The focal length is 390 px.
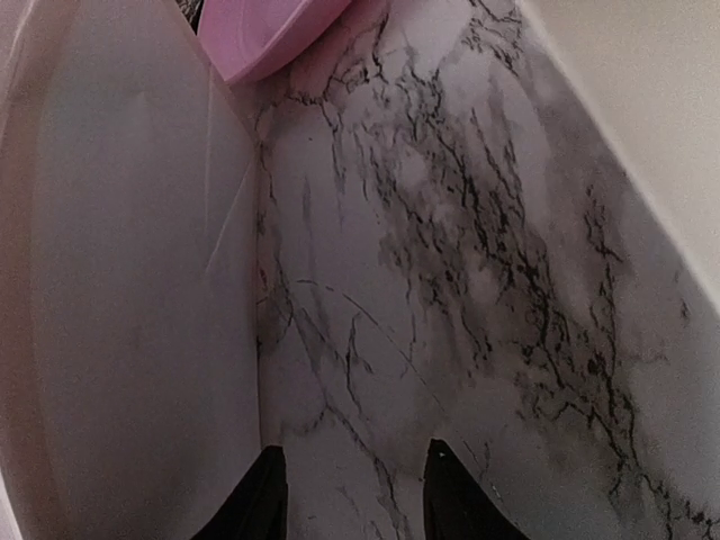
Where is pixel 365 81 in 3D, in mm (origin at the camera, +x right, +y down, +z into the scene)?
(5, -68, 130)

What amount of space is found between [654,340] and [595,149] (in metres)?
0.043

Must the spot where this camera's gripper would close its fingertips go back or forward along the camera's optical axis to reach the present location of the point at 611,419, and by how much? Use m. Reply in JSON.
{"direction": "back", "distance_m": 0.027}

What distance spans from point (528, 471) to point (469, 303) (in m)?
0.047

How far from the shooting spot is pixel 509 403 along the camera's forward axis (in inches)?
3.40

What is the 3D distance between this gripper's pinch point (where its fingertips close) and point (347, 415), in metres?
0.038

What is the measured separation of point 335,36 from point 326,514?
201 mm

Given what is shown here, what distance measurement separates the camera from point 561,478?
7.3 centimetres

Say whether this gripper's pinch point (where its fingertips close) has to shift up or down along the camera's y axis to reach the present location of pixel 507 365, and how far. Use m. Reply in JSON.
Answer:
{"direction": "up", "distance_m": 0.028}

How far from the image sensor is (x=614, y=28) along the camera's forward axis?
0.211 feet

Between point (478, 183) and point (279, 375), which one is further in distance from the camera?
point (279, 375)

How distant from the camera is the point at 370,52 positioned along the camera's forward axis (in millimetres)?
129

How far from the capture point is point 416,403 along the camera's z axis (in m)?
0.108

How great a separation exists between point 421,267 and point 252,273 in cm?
9.2

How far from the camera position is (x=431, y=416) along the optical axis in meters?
0.104

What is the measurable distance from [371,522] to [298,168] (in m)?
0.144

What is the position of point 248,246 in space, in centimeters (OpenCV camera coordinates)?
(-4.6, -0.9, 16.9)

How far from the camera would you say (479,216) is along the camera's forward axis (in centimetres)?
9.6

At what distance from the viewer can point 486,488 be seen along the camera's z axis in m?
0.088

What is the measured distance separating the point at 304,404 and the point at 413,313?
0.070 m

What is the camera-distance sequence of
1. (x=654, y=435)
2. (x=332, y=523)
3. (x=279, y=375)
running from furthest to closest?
(x=279, y=375), (x=332, y=523), (x=654, y=435)

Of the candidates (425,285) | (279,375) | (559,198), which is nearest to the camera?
(559,198)

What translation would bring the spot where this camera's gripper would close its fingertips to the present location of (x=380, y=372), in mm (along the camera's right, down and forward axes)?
(8, -18, 27)

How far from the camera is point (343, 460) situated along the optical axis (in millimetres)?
132

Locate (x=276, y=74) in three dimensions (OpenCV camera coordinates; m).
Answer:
(-0.039, -0.099, 0.182)

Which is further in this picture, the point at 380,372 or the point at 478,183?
the point at 380,372

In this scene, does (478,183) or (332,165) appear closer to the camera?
(478,183)
